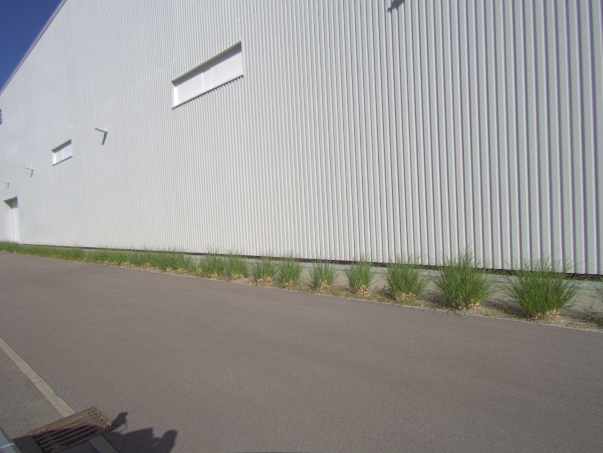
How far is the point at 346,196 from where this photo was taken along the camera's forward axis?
9169 mm

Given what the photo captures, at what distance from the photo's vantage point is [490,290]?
200 inches

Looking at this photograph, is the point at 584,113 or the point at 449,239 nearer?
the point at 584,113

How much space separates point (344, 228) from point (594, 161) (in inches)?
187

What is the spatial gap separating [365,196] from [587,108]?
410 centimetres

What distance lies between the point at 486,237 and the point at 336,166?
3648mm

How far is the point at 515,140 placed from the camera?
22.4ft

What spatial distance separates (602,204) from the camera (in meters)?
6.16

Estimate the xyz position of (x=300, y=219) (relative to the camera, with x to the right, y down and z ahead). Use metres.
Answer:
(-0.03, -0.19, 10.17)

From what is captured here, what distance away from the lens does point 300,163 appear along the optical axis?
10063mm

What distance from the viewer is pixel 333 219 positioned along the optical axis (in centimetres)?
946

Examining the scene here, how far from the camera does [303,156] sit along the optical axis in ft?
32.7

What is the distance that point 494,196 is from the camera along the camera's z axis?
281 inches

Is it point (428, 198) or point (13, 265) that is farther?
point (13, 265)

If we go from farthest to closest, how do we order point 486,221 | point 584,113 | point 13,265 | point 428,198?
point 13,265, point 428,198, point 486,221, point 584,113

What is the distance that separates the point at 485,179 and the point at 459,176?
471 millimetres

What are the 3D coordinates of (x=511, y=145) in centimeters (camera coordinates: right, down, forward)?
(366, -137, 684)

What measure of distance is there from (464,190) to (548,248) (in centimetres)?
164

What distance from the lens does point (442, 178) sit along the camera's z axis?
7.70 m

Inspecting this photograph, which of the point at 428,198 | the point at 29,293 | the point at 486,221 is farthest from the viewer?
the point at 29,293

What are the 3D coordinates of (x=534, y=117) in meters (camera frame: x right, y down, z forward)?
(3.91, -1.77, 6.62)

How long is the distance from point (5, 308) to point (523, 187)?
9.95m

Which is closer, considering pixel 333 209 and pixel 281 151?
pixel 333 209
